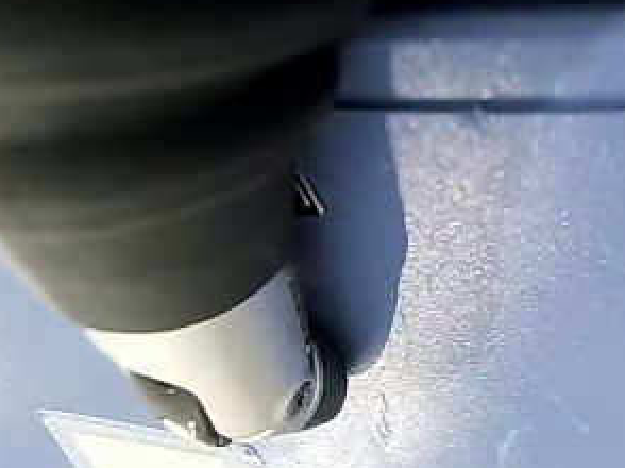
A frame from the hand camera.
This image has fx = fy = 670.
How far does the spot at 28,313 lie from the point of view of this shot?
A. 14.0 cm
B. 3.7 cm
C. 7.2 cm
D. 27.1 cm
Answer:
A. 14.0 cm
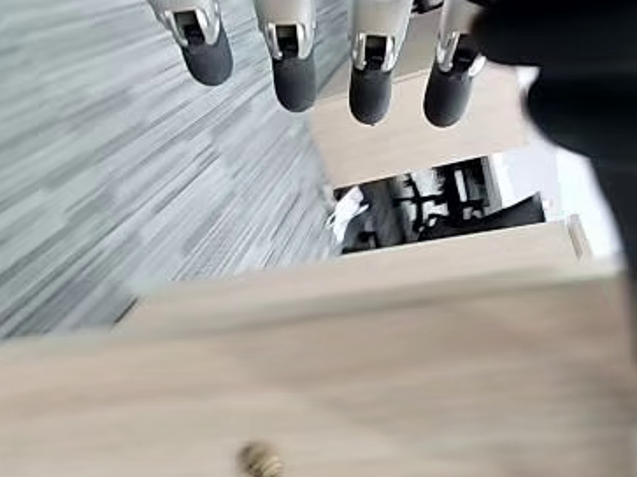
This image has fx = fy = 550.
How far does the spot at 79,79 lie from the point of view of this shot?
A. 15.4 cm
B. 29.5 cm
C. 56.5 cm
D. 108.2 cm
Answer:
D. 108.2 cm
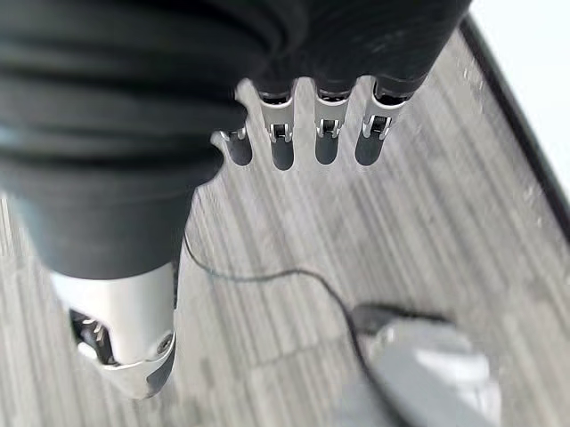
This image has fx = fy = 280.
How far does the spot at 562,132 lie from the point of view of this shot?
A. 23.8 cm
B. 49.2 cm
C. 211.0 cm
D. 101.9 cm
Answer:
B. 49.2 cm
